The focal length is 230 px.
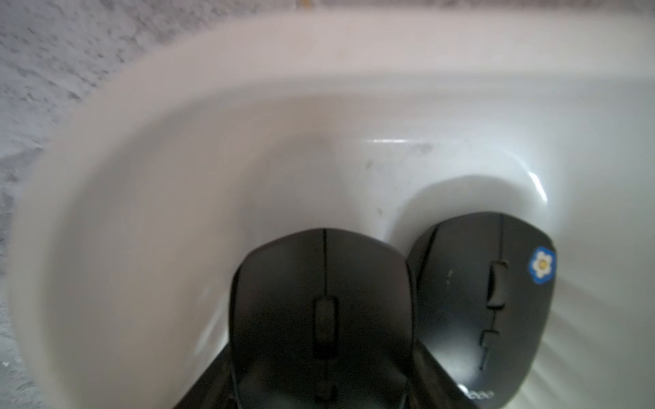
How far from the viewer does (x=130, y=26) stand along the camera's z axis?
0.260 ft

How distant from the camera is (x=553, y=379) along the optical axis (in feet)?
0.311

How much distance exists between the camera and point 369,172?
0.086m

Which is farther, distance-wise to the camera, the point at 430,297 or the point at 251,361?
the point at 430,297

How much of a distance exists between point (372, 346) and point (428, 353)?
0.71 inches

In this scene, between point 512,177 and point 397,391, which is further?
point 512,177

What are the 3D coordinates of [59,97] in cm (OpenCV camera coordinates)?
(-9.8, -3.9, 8.6)

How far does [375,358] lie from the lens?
6.4 centimetres

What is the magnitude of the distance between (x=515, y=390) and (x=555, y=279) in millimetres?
46

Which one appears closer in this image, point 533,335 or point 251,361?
point 251,361

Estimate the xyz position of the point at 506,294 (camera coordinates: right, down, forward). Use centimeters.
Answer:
(6.9, 3.0, 8.6)

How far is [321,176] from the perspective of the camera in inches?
3.35

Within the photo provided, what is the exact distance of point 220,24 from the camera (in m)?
0.080

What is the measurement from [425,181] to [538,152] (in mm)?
40

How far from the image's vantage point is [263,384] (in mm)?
63

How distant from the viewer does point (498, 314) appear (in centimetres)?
8.6

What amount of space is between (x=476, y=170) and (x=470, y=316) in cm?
5.1
